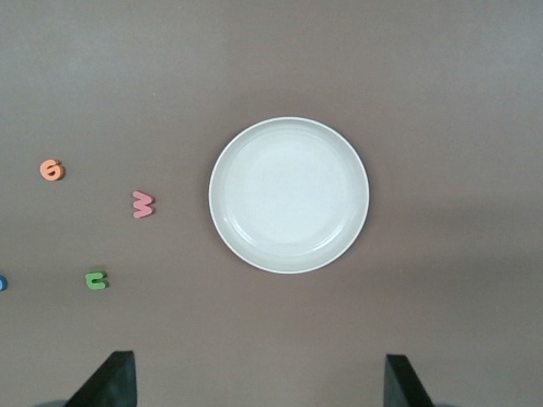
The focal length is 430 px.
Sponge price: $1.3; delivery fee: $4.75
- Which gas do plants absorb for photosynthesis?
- Plants absorb carbon dioxide for photosynthesis.
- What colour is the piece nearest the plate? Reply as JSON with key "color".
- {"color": "pink"}
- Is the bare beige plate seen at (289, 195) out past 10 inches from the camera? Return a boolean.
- True
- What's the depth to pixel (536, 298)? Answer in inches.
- 22.2 inches.
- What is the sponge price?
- The sponge price is $1.3.
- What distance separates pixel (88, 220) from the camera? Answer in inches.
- 22.4 inches.
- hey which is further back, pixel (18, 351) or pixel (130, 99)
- Pixel (18, 351).
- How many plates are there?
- One plate
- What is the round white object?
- A plate
